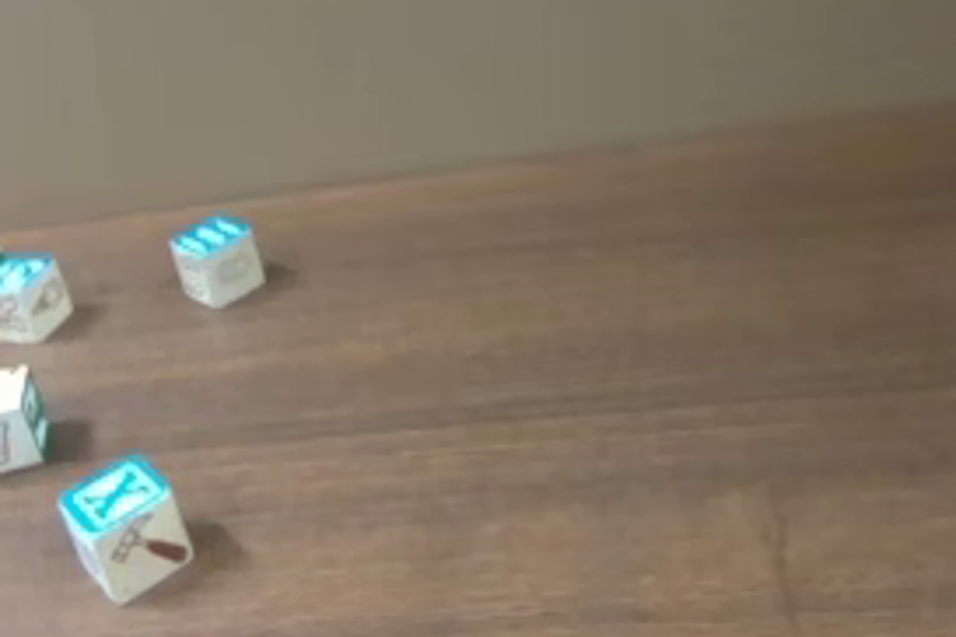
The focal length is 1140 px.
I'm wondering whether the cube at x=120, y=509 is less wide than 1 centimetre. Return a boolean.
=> False
